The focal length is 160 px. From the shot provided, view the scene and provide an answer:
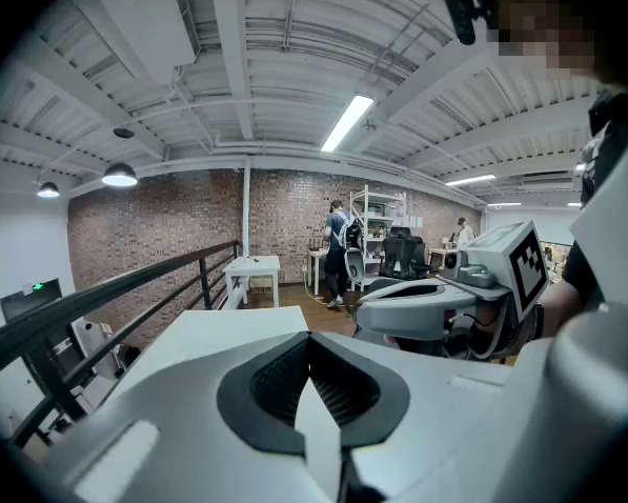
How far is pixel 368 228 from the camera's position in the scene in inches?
120.37

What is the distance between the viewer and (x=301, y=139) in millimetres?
2720

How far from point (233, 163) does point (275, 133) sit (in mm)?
984

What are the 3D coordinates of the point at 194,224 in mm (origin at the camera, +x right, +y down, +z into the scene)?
(-2316, -530, 2616)

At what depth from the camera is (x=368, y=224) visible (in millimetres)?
3174

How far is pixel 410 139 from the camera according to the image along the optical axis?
7.861 ft

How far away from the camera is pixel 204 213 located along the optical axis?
2.65 meters

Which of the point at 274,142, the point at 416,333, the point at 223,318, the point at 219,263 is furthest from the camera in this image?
the point at 274,142

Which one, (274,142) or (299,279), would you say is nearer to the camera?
(274,142)

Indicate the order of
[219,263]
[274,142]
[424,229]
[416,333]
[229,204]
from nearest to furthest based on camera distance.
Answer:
[416,333] → [219,263] → [274,142] → [229,204] → [424,229]

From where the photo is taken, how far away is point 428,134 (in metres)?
2.09

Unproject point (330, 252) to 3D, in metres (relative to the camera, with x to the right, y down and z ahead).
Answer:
(0.248, 0.007, 2.323)

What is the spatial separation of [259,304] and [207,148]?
9.212ft

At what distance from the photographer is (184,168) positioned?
240.1 cm

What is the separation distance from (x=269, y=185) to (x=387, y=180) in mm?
2700

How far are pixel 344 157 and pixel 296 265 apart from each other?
2332mm

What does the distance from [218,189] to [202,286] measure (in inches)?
84.97

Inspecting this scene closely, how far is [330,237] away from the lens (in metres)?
2.30

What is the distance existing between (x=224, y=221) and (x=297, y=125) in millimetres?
2176

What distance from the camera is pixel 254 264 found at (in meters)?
1.77

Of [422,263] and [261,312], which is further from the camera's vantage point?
[422,263]

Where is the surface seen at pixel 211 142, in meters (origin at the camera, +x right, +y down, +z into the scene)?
(-1.717, -1.863, 2.106)

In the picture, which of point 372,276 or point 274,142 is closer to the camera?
point 274,142
